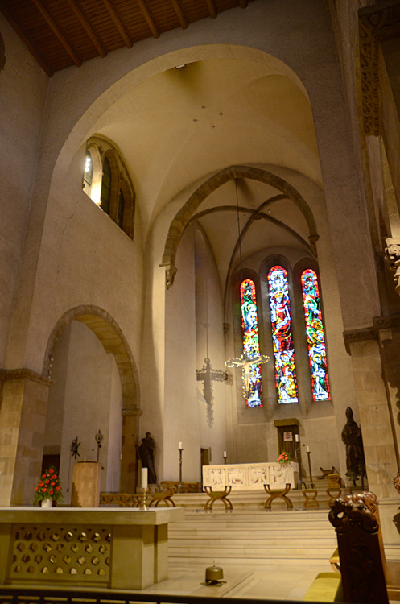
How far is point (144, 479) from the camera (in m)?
4.76
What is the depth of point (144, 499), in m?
4.78
